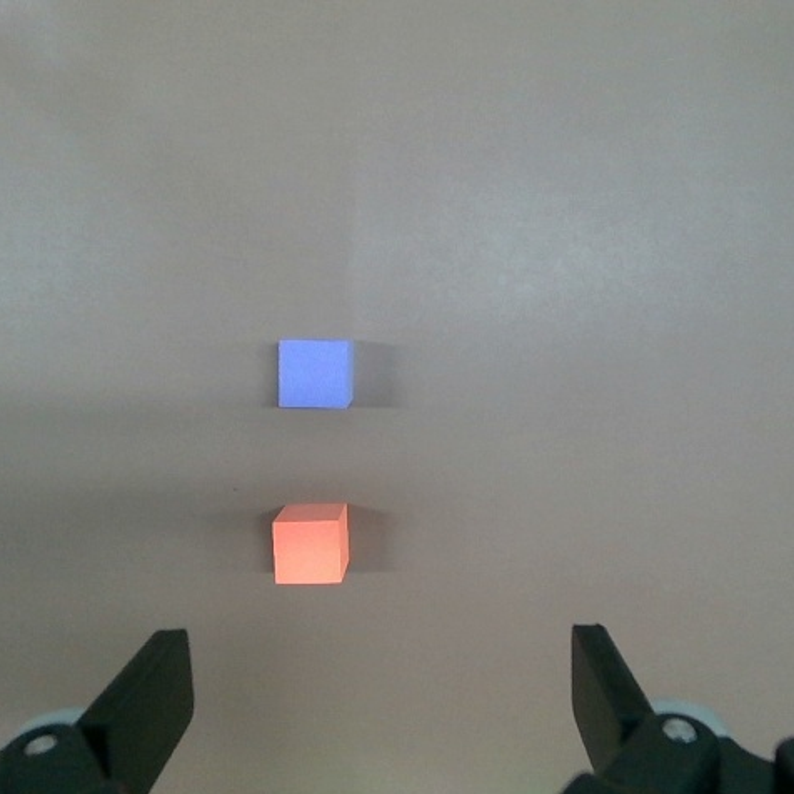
- Could you estimate how far the blue block at (314, 366) is from the fingertips of the gripper, in millimeters? Roughly is fine. Answer in a sentence.
- Measured from the fingertips, the blue block at (314, 366) is 424 millimetres away.
- From the fingertips, how far forward (along the gripper axis) is the orange block at (311, 534), in millimeters? Roughly is fine. Answer in a sentence.
- Moving straight along its axis, the tool tip reaches the level of the orange block at (311, 534) after 421 millimetres.
- Identify whether the orange block at (311, 534) is left or right of the gripper in the image. Tell me briefly.
- The orange block at (311, 534) lies to the gripper's left.
